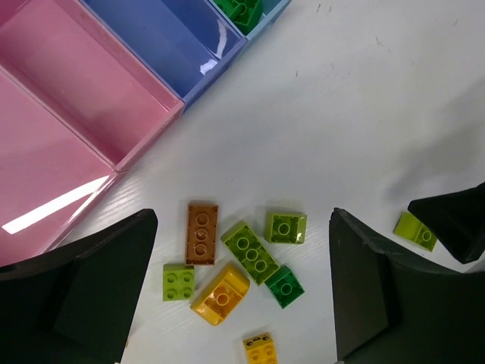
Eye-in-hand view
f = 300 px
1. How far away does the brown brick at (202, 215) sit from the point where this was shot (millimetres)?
312
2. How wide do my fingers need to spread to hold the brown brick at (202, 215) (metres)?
0.030
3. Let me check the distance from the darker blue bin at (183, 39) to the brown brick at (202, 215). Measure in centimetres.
18.1
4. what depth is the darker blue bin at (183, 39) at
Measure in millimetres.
301
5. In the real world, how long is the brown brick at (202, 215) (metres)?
0.062
